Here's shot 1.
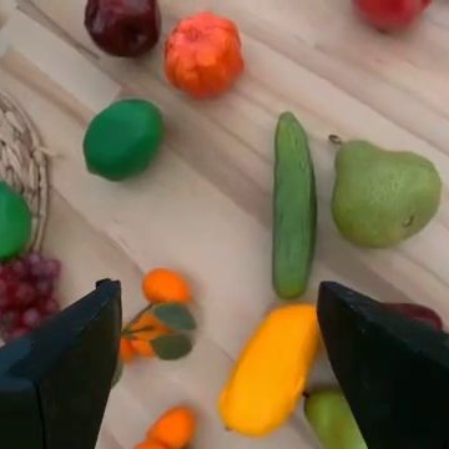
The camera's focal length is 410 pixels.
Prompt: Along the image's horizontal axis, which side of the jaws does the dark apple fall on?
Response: left

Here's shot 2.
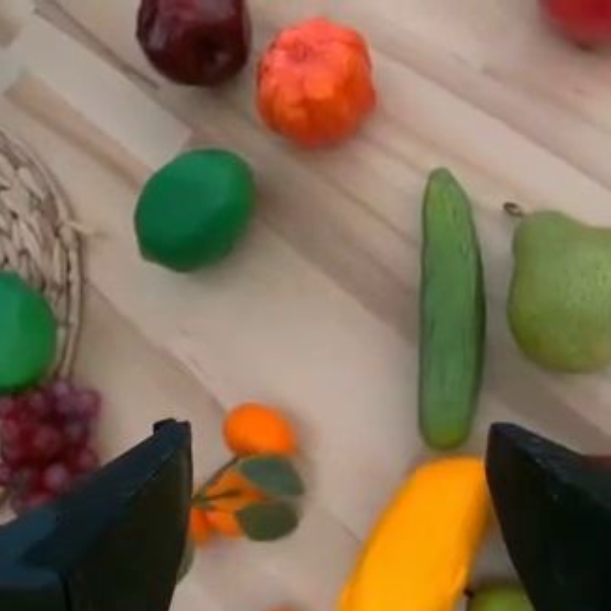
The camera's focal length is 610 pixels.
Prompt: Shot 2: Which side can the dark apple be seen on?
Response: left

